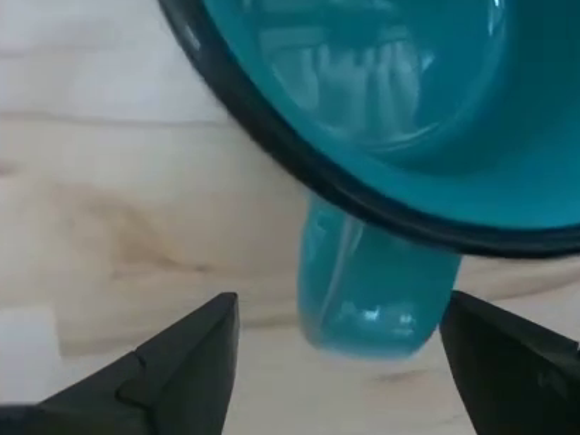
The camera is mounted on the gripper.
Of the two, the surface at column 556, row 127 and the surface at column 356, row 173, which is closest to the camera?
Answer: the surface at column 356, row 173
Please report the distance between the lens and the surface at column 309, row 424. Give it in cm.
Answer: 17.1 centimeters
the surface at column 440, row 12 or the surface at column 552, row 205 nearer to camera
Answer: the surface at column 552, row 205
